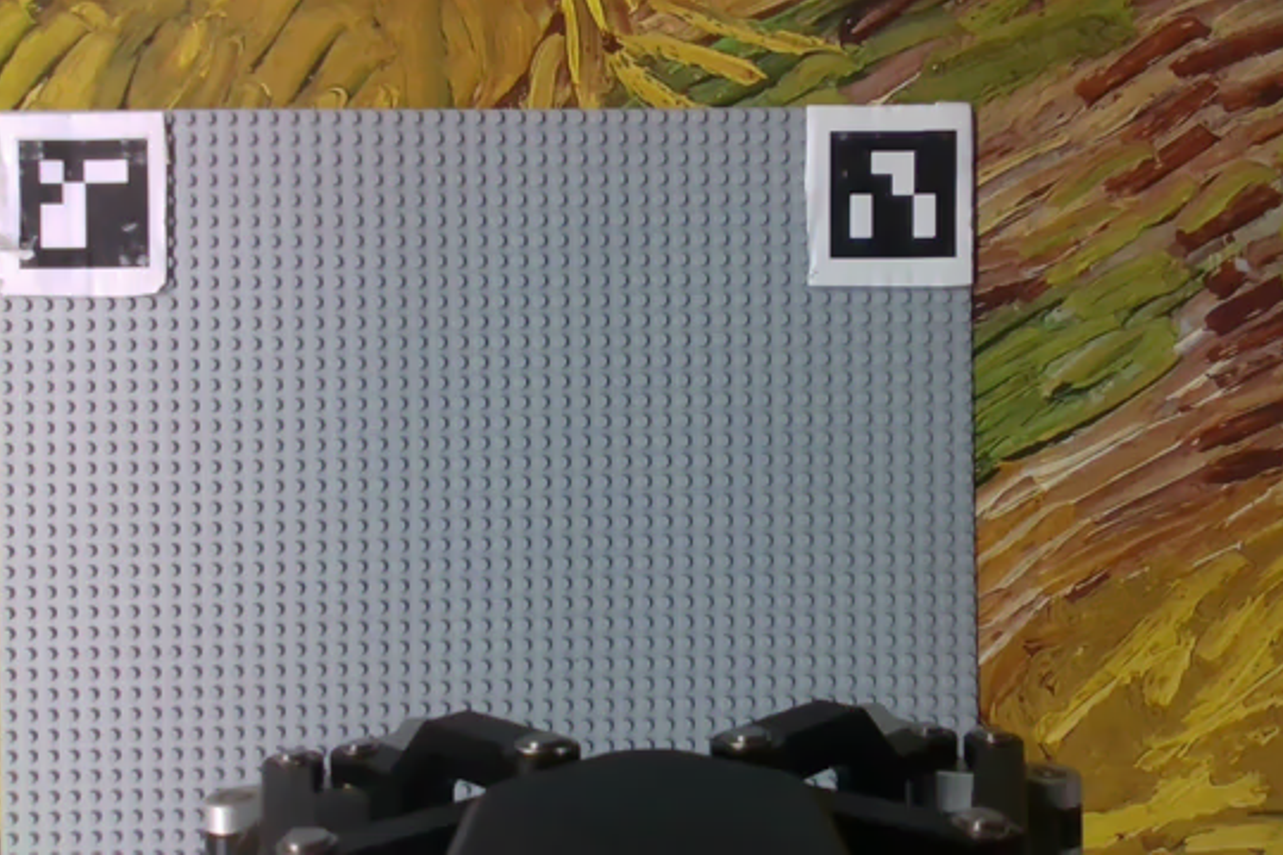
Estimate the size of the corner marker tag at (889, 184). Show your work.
Real span ≈ 6.9 cm
Opposite edges: (889, 108), (889, 284)
Apparent span = 284 - 108 = 176 px
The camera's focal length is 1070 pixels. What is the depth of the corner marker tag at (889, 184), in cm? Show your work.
Depth = focal length * real span / apparent span = 1070 * 6.9 / 176 = 41.9 cm
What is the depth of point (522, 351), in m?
0.420
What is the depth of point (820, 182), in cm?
42.1
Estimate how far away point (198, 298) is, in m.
0.418
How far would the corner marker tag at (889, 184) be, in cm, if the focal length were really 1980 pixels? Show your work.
Depth = focal length * real span / apparent span = 1980 * 6.9 / 176 = 77.6 cm
